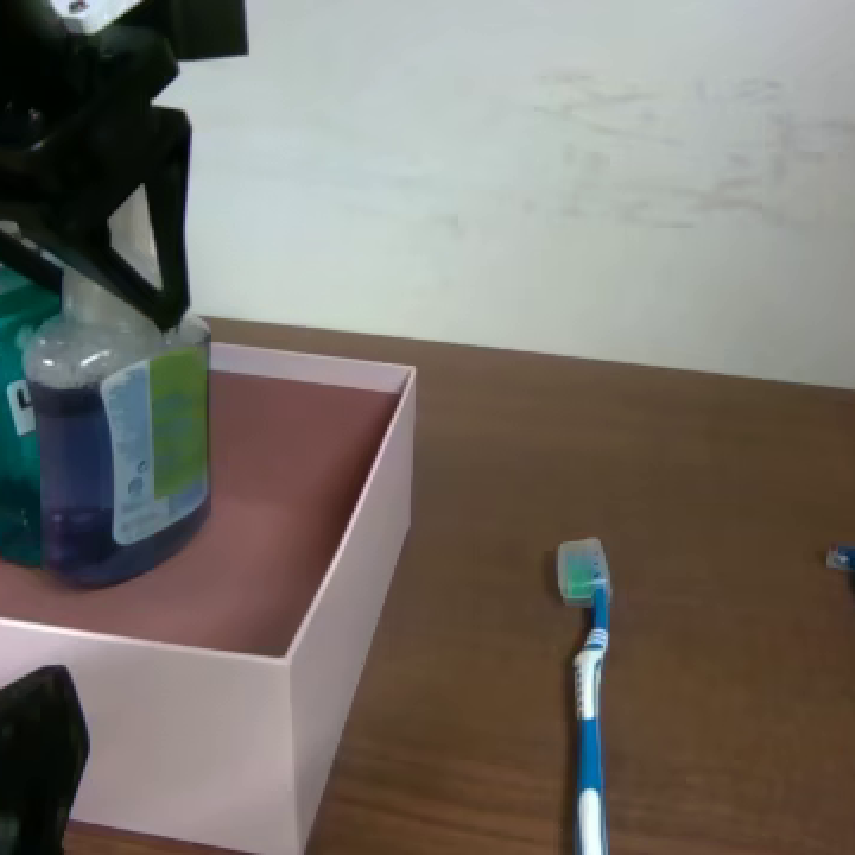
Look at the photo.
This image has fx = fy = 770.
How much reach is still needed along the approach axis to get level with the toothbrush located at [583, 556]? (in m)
approximately 0.243 m
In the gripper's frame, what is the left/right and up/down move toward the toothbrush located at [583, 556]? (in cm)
6.2 cm to the right and 14.2 cm down
